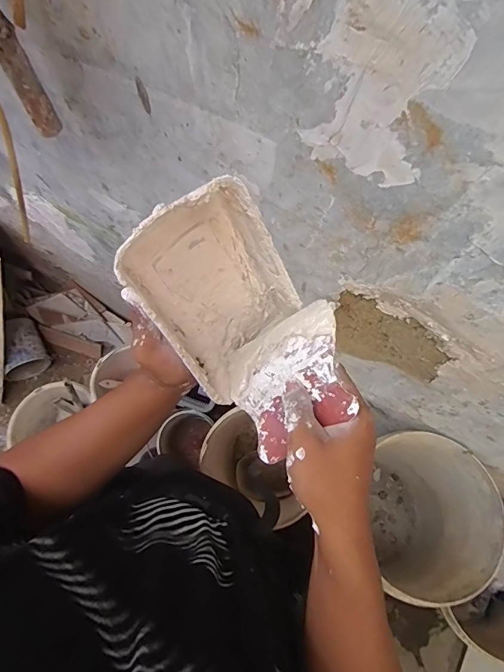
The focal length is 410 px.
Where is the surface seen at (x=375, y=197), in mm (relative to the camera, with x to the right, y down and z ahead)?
(116, -130, 386)

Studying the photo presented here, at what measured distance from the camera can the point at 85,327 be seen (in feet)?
5.009

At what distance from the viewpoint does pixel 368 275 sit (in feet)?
1.650

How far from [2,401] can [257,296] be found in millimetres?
1518

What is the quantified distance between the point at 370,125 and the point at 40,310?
145.2 cm

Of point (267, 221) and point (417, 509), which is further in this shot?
point (417, 509)

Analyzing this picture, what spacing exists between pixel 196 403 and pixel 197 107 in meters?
0.893

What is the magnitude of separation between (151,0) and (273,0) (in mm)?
110

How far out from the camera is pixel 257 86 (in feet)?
1.122

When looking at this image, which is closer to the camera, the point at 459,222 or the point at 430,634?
the point at 459,222

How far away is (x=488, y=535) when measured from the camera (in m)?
0.836

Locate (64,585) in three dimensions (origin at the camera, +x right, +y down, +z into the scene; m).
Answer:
(-0.124, 0.165, 0.271)

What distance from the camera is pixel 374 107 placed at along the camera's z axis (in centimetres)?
30.7

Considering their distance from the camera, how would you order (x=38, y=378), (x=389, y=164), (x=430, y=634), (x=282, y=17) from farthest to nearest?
(x=38, y=378)
(x=430, y=634)
(x=389, y=164)
(x=282, y=17)

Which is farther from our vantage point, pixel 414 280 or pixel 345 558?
pixel 414 280

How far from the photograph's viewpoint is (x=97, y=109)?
1.597 feet

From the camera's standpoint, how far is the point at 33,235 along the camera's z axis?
109.2 centimetres

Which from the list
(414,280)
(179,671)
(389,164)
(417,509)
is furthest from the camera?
(417,509)

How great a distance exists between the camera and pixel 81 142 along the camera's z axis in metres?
0.574

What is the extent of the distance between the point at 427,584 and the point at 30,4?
1.135 metres

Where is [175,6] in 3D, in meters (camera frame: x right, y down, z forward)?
(-0.059, -0.254, 0.316)

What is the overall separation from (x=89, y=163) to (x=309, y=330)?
47.4 cm

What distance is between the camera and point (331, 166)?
1.248 ft
